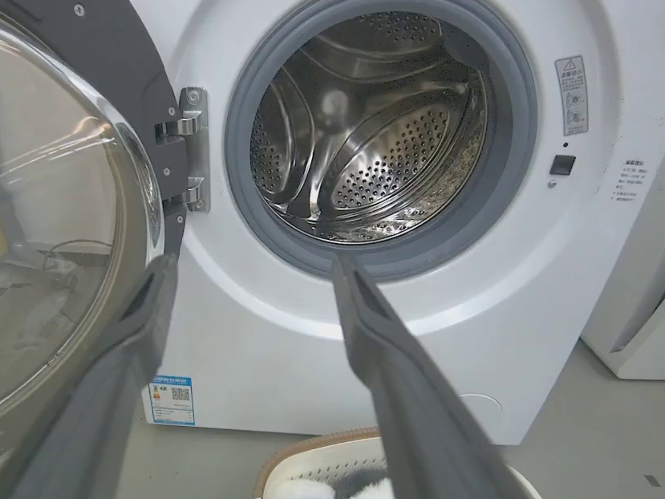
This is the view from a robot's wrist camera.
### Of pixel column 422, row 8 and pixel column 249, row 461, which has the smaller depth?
pixel column 422, row 8

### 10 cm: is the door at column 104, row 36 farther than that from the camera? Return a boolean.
true

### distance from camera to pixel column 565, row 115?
~44.8 cm

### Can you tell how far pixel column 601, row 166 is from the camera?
~46.9 cm

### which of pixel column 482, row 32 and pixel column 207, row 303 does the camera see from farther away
pixel column 207, row 303

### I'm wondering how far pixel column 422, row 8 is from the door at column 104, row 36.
~28.6 cm

